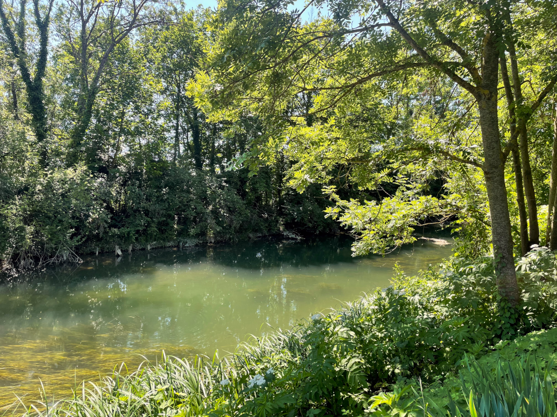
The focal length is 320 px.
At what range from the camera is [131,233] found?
500 inches

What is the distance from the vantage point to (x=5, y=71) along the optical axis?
1177 centimetres

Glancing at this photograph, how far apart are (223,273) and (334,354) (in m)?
8.16

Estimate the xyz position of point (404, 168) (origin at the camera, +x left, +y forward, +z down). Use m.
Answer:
(-1.55, 3.92, -0.49)

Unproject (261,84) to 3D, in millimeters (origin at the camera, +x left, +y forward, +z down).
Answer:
(179, 3355, -1313)

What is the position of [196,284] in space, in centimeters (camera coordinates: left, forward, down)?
(233, 902, 217)

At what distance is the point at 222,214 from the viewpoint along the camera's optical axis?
15.1 m

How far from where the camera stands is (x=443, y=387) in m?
1.60

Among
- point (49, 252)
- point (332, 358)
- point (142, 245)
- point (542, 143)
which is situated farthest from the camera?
point (142, 245)

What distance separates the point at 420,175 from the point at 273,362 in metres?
3.07

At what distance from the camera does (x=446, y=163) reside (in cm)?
383

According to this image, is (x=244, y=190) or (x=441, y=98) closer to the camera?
(x=441, y=98)

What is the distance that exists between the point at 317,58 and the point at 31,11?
713 inches

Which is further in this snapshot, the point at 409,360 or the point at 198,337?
the point at 198,337

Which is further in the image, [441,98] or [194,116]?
[194,116]

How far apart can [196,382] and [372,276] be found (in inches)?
289

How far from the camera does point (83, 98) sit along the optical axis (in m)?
14.2

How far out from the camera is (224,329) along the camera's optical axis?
6.02 meters

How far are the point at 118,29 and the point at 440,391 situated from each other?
20.2m

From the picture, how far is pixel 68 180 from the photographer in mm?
11062

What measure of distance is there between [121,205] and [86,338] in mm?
8748

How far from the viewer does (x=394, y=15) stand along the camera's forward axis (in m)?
3.03

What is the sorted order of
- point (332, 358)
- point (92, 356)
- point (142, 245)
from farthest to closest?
point (142, 245) → point (92, 356) → point (332, 358)
